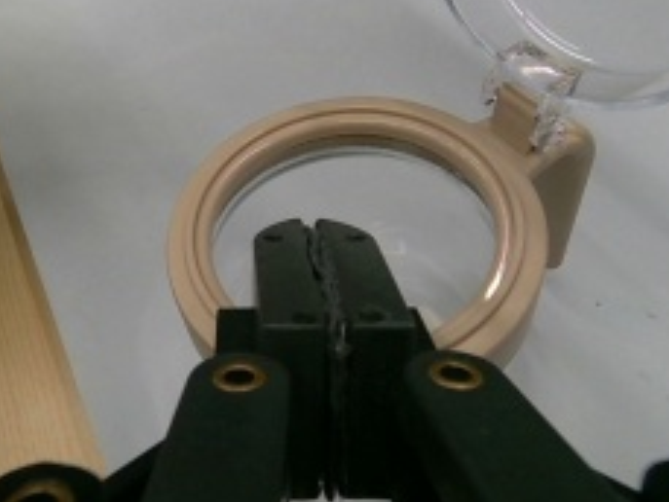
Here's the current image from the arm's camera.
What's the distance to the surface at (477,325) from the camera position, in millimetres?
The surface at (477,325) sits about 132 mm away.
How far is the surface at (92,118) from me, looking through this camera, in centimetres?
I'd estimate 30.2 cm.
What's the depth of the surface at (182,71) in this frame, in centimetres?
The depth is 31.7 cm.
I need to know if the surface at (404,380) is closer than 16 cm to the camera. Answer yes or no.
yes
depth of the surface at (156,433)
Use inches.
8.3 in.
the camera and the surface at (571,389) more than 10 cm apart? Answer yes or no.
yes
